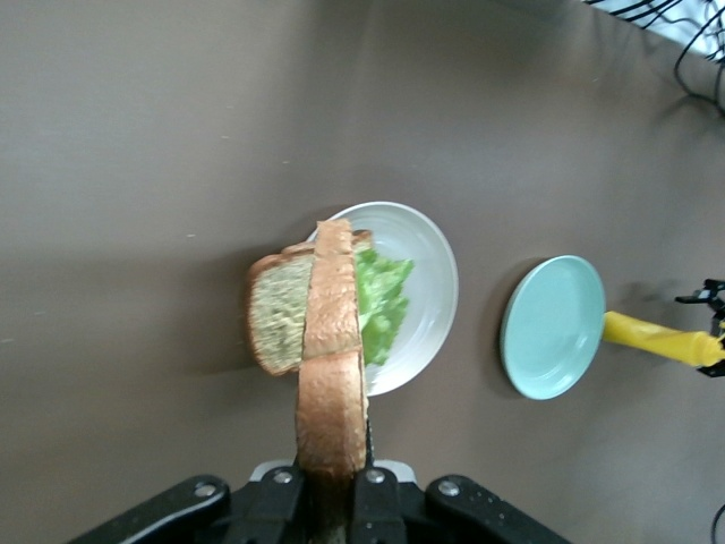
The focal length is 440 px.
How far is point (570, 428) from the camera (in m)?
0.685
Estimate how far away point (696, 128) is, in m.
0.726
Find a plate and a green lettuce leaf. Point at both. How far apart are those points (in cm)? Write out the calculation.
Plate: at (552, 328), depth ≈ 61.3 cm
Green lettuce leaf: at (381, 277), depth ≈ 42.0 cm
Difference in the image plane ≈ 25.7 cm
Depth difference = 61.3 - 42.0 = 19.3 cm
Distance = sqrt(difference in the image plane^2 + depth difference^2) = sqrt(25.7^2 + 19.3^2) = 32.1 cm
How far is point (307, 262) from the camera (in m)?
0.372
